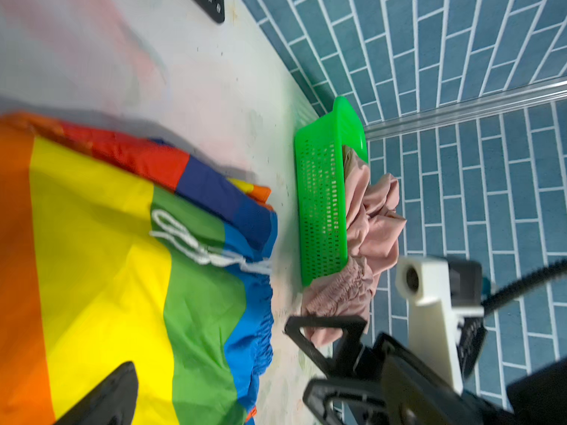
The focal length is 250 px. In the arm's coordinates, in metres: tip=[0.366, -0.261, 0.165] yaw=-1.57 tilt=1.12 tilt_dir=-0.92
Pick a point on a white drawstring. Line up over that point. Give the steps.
White drawstring: at (205, 255)
Spot straight below the gripper: (108, 328)
Error right in the image: about 0.063 m
Error up in the image: about 0.040 m
Image right, in the arm's axes = (cos(yaw), sin(yaw)) = (cos(-1.57), sin(-1.57)) = (0.001, -1.000)
Image up, in the arm's axes = (-sin(yaw), cos(yaw)) = (1.000, 0.001)
Move = error right * image right + error up * image up = 0.063 * (0.001, -1.000) + 0.040 * (1.000, 0.001) = (0.040, -0.063) m
New position = tip + move = (0.366, -0.261) + (0.040, -0.063) = (0.406, -0.324) m
Length of the move = sqrt(0.040^2 + (-0.063)^2) = 0.075 m
Lined up before the move (within 0.02 m)? 0.075 >= 0.02, so no
